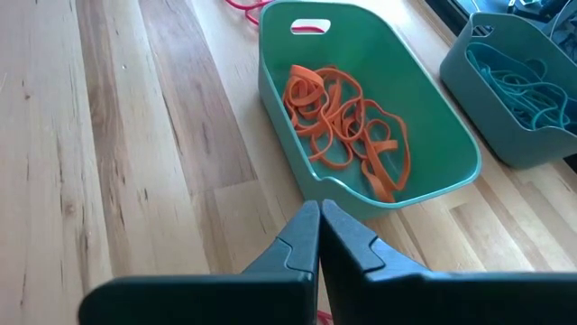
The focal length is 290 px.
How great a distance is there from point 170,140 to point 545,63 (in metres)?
0.362

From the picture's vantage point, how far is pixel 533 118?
0.258 metres

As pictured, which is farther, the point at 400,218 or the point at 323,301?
the point at 400,218

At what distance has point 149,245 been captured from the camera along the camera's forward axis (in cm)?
15.3

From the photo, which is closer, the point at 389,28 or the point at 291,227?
the point at 291,227

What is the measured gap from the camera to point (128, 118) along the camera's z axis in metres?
0.186

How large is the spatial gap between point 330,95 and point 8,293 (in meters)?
0.209

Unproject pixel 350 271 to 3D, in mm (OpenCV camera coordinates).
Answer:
(13, 25, 66)

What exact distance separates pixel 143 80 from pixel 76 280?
131 millimetres

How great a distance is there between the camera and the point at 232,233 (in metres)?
0.168

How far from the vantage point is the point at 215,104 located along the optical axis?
0.693ft

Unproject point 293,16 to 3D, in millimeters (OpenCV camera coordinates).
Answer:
(0, -102, 206)

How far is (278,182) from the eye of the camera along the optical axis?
0.635 ft

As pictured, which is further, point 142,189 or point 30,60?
point 30,60

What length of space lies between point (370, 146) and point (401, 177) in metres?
0.031

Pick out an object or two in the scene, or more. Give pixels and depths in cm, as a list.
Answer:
- teal-green basket (424,135): 20.3 cm

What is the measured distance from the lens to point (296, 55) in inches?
9.18

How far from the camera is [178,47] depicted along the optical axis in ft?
0.752
